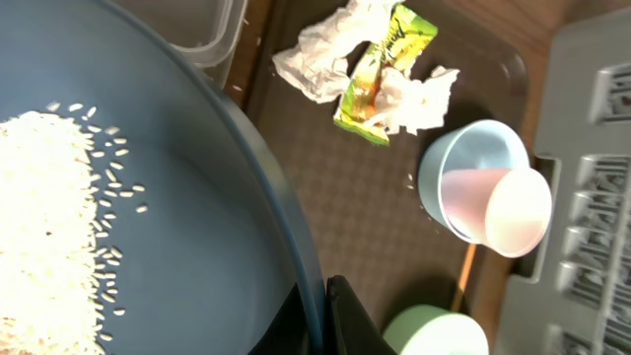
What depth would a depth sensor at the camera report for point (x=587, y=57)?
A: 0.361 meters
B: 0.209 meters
A
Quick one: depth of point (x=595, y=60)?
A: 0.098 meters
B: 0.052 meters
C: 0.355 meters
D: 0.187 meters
C
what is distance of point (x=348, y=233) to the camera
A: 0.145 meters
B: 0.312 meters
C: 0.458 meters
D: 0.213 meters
B
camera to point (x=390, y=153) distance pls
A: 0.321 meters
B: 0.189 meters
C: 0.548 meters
A
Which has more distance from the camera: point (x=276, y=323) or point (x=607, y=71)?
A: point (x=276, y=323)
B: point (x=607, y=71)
B
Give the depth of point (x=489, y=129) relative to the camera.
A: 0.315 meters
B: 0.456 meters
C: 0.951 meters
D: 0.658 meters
A
